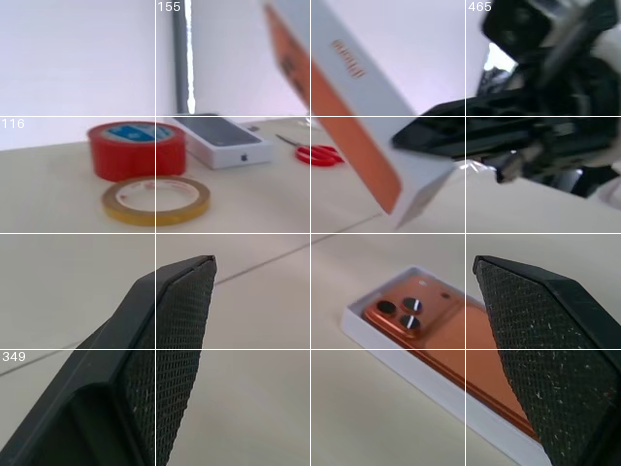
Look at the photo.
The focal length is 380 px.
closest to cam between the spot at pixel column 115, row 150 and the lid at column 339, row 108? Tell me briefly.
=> The lid at column 339, row 108.
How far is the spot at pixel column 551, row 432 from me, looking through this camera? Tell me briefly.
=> Roughly 7.0 centimetres.
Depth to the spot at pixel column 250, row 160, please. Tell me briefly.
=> Somewhere near 54.5 centimetres.
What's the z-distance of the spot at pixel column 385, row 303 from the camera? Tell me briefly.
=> Looks like 26.5 centimetres.
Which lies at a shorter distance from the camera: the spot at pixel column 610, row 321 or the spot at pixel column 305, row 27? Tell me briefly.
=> The spot at pixel column 610, row 321.
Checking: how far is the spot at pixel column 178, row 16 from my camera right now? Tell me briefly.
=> Looks like 80.7 centimetres.
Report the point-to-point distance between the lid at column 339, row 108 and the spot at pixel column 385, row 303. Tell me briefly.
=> It's about 13.3 centimetres.
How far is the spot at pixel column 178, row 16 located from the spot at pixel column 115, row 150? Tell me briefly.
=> I get 52.6 centimetres.
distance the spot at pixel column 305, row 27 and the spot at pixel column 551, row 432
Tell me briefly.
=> Around 23.3 centimetres.
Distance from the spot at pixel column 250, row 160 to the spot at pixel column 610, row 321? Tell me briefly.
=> Estimated: 51.4 centimetres.
